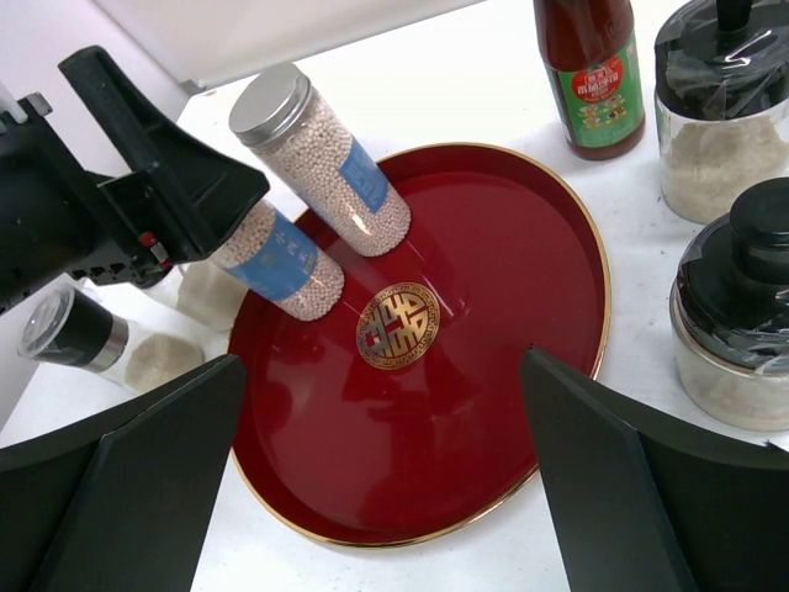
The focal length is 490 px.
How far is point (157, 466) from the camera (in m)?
0.10
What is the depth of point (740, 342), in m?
0.16
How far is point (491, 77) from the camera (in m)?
0.44
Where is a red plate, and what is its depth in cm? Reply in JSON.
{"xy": [367, 455], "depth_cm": 31.9}
